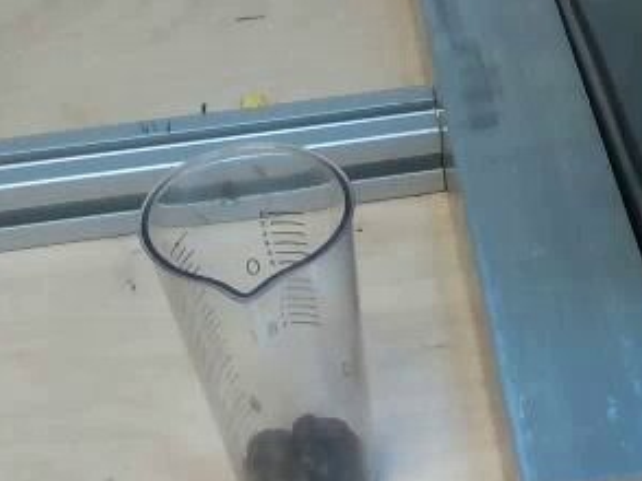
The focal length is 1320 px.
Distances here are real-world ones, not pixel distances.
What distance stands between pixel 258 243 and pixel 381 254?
0.396 feet

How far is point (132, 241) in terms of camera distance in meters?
0.510

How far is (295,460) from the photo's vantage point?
0.369m

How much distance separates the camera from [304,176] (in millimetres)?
356

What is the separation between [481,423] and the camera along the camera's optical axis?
0.420 meters

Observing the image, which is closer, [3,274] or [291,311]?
[291,311]

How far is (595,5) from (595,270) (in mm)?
118

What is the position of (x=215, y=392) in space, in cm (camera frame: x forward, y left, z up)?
(35.4, 2.8, -4.0)

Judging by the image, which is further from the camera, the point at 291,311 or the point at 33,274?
the point at 33,274

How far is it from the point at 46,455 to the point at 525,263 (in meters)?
0.165

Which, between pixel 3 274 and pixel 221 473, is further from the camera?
pixel 3 274

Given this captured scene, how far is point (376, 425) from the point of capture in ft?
1.393

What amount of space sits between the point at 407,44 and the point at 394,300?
15.8 centimetres

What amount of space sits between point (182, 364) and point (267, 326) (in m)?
0.138

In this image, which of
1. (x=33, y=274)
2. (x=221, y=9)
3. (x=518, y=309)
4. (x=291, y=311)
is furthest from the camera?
(x=221, y=9)

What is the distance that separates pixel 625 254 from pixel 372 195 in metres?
0.133

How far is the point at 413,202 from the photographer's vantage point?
0.505 metres

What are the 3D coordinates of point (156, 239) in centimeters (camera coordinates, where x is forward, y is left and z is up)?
(34.2, 4.1, 0.0)

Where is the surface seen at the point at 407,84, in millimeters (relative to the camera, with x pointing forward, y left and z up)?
(562, -36, 65)

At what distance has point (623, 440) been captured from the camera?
0.343m

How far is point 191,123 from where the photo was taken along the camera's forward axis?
20.16 inches

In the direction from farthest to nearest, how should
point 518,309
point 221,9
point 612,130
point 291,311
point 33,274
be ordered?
point 221,9 → point 33,274 → point 612,130 → point 518,309 → point 291,311

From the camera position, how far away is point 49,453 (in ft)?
1.430
